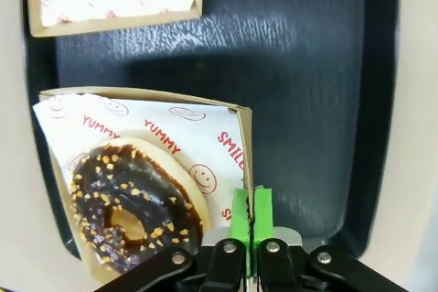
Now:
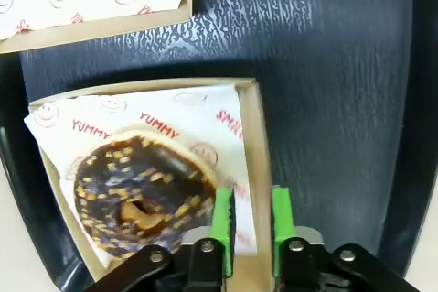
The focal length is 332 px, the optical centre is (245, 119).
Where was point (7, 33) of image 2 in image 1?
[50, 22]
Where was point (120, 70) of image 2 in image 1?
[140, 57]
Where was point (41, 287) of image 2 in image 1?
[47, 257]
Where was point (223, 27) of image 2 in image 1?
[221, 26]
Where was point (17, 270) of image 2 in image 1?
[26, 240]
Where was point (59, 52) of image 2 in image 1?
[91, 41]
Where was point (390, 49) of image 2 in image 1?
[347, 45]
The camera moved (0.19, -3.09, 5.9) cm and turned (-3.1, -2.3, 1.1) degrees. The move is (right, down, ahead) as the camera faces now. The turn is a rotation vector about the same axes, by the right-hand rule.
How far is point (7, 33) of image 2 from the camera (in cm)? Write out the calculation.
In image 1: (50, 22)
Lens distortion: too large to triangulate
Estimated depth ≈ 15.8 cm
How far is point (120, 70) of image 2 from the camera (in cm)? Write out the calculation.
In image 1: (140, 57)
Lens distortion: too large to triangulate
Estimated depth ≈ 18.7 cm
